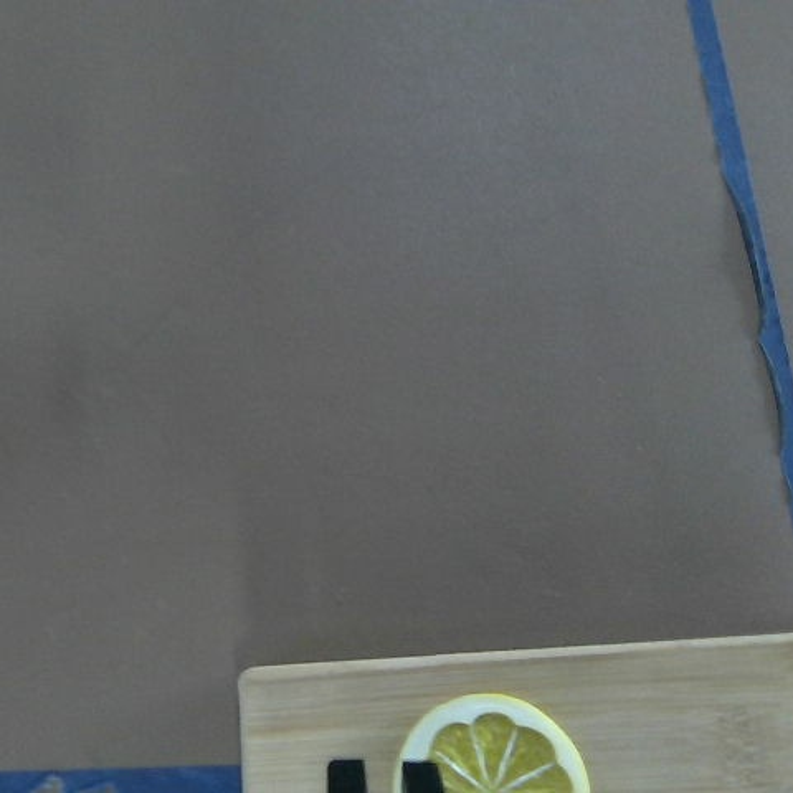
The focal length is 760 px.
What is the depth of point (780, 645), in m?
0.240
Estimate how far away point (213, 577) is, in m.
0.285
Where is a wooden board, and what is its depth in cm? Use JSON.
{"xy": [701, 714], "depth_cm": 23.8}
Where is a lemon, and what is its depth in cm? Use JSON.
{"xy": [491, 742], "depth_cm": 23.3}
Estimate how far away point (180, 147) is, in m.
0.330
